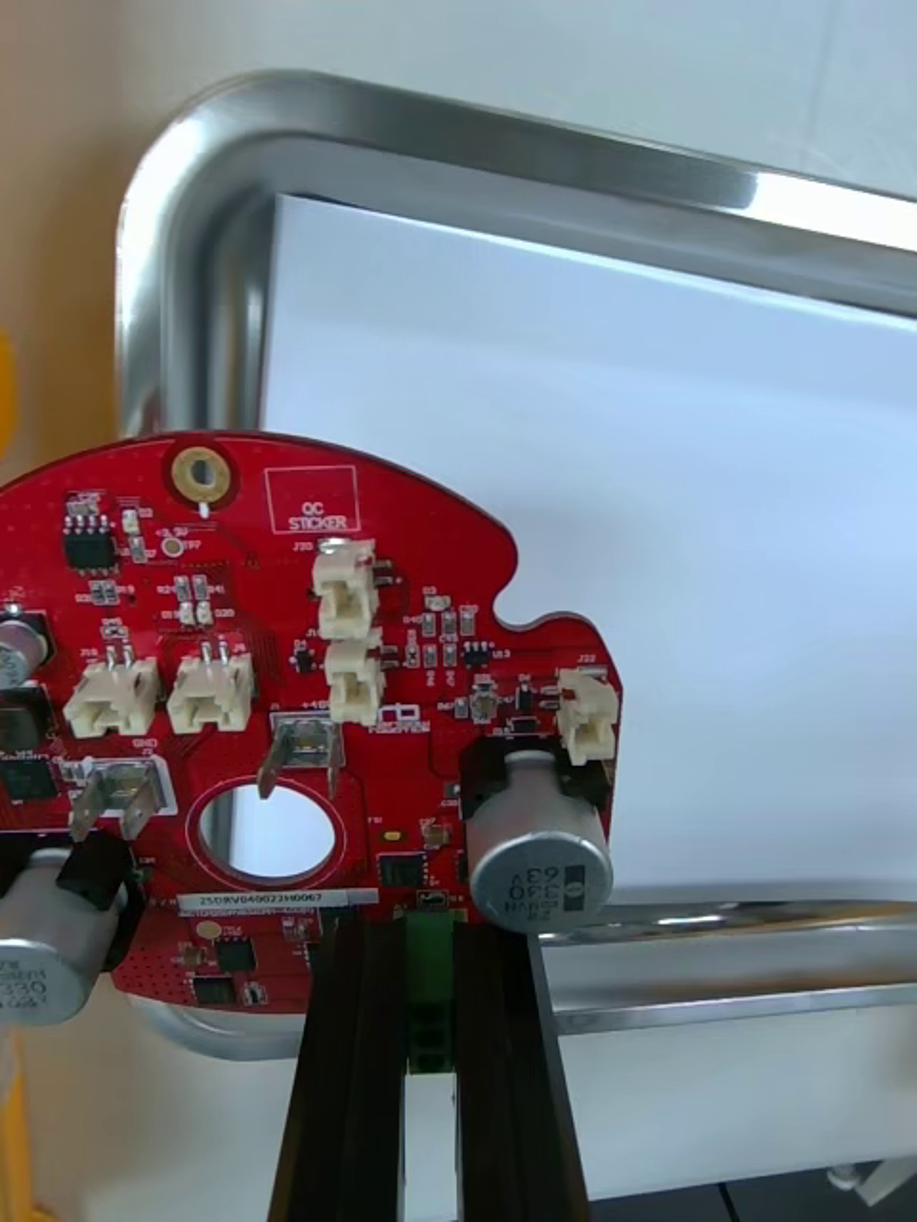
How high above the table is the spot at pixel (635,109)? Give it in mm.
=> 0 millimeters
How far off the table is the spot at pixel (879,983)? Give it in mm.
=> 31 millimeters
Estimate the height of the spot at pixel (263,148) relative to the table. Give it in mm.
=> 25 millimeters
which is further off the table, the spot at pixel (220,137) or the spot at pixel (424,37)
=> the spot at pixel (220,137)
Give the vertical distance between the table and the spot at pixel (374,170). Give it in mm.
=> 21 millimeters
